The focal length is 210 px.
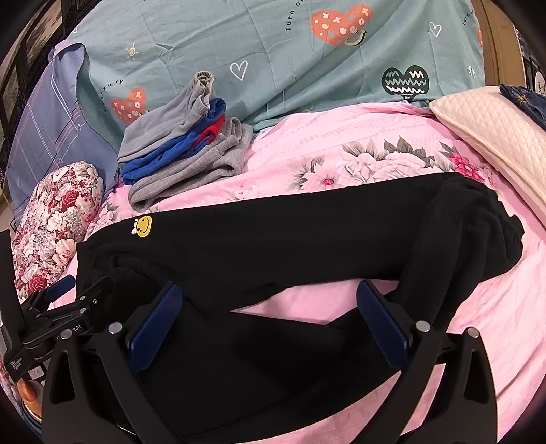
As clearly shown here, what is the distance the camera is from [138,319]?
0.225 feet

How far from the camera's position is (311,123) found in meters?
0.383

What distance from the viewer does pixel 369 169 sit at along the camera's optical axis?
27.6 cm

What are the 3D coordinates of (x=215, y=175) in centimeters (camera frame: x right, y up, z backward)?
(-9.3, 7.9, -33.9)

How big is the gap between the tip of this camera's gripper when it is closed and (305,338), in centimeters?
5.8

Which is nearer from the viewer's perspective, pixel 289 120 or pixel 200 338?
pixel 200 338

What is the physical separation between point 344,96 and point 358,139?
18.7 centimetres

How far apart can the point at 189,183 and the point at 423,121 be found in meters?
0.495

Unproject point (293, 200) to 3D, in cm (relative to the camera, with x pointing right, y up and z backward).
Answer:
(3.0, 2.8, -26.9)

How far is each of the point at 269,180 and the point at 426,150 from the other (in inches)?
10.94

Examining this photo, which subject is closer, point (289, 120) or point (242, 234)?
point (242, 234)

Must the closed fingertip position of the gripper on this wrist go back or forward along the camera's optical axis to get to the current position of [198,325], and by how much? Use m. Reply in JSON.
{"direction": "forward", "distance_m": 0.037}

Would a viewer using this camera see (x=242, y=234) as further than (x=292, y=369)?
Yes

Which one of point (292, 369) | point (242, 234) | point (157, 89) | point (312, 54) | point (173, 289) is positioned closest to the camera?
point (173, 289)

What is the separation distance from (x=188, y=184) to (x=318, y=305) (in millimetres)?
293

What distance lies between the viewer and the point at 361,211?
225 mm

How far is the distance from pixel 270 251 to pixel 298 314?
0.256 ft

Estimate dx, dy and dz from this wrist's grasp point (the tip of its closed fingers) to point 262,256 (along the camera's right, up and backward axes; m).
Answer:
(-0.010, 0.000, -0.096)

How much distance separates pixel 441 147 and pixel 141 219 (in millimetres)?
559

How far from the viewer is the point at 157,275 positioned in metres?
0.221

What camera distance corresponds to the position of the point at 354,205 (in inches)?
9.20

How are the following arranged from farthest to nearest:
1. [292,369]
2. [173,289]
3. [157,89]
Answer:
1. [157,89]
2. [292,369]
3. [173,289]

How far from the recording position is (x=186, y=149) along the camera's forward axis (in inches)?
12.52

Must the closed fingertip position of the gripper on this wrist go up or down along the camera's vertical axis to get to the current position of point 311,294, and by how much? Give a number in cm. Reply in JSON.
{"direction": "down", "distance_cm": 3.0}

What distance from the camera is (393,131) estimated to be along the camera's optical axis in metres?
0.318

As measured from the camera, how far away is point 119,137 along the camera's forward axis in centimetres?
52.1

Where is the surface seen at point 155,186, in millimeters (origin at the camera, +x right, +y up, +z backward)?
(-204, 63, -328)
